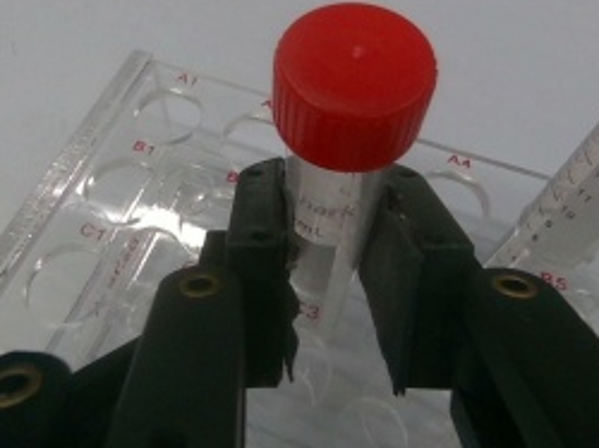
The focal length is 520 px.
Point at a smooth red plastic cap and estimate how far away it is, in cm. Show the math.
Position in the image: (355, 56)
Edge pixels: (354, 3), (354, 171)
Apparent span = 171 − 3 = 168 px
Real span ≈ 2.0 cm
Depth = focal length × real span ÷ apparent span = 520 × 2.0 ÷ 168 = 6.2 cm
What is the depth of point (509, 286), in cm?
7.2
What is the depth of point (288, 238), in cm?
8.6
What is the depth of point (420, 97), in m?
0.055
